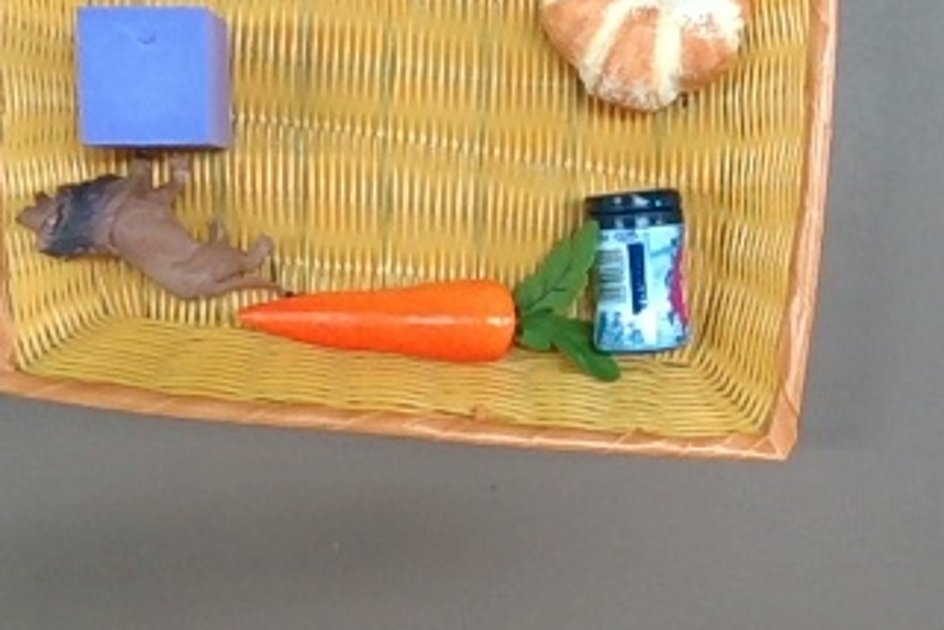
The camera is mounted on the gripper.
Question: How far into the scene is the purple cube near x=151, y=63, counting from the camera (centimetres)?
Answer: 52.0 centimetres, roughly.

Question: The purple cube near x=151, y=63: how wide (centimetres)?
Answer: Approximately 6.8 centimetres.

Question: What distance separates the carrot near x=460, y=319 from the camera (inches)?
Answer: It's 22.3 inches away.

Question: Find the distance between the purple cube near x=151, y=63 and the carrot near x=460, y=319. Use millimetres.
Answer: Roughly 186 millimetres in a straight line.

